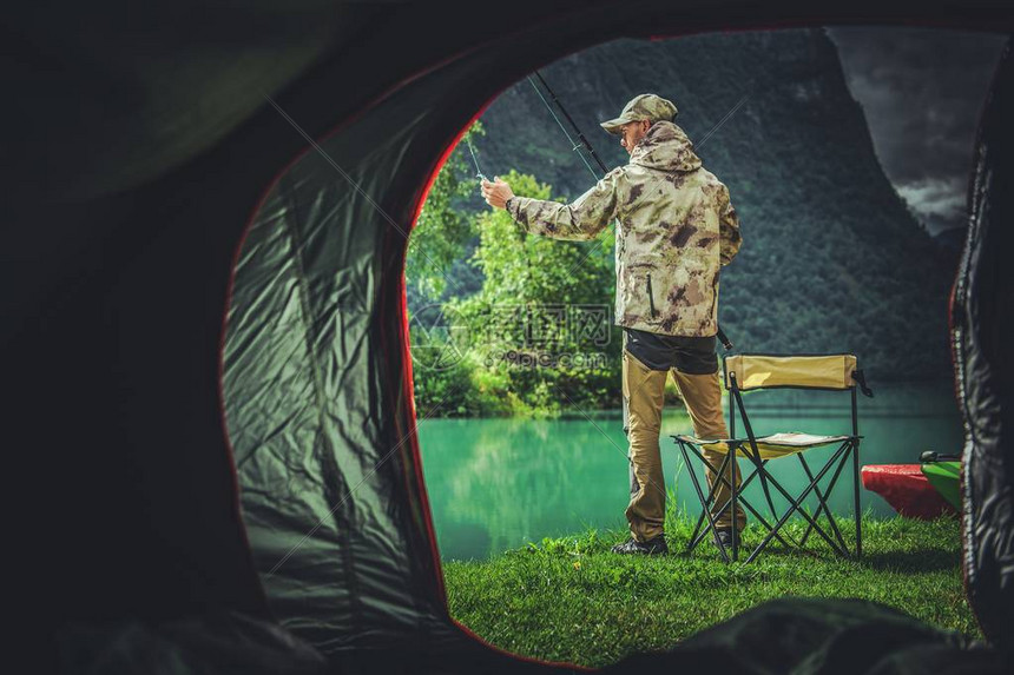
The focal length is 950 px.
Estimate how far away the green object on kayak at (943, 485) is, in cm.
393.0
